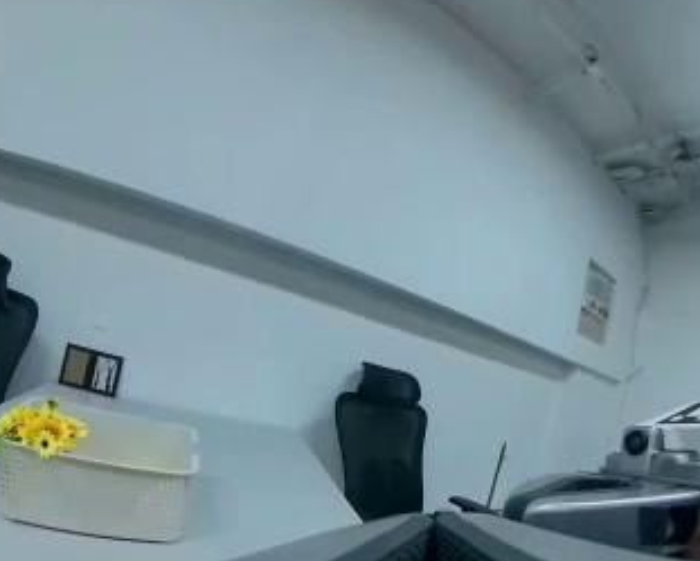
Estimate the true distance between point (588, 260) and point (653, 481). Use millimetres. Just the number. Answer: 2324
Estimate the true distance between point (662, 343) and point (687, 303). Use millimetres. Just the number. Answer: 378
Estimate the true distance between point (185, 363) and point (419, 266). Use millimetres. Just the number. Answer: 1019
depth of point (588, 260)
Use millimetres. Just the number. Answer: 1940
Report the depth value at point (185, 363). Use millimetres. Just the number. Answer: 1259
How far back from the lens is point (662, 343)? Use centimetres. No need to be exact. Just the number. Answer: 184
